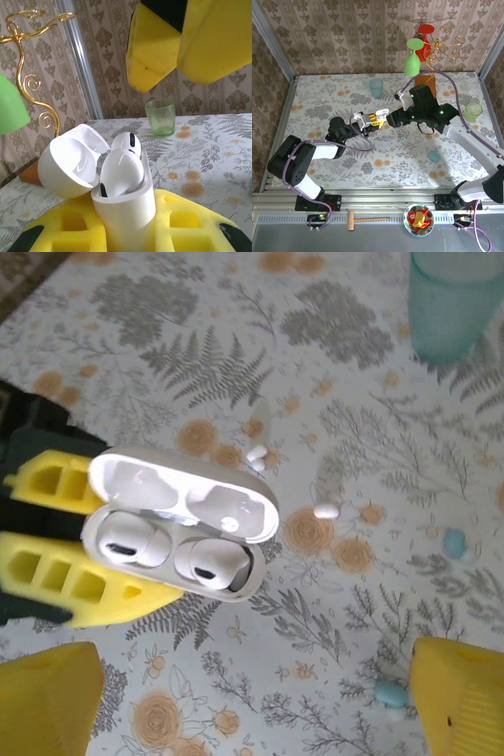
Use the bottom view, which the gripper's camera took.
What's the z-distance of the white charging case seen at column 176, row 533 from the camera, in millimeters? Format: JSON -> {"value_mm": 129}
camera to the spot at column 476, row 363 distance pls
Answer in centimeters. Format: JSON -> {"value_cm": 36.7}
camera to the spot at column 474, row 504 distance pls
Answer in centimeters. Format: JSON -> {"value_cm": 32.5}
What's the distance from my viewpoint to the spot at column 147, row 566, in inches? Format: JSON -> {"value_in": 5.1}
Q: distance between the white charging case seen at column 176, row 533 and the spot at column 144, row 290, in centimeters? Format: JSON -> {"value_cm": 47.5}
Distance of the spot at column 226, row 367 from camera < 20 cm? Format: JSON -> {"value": false}
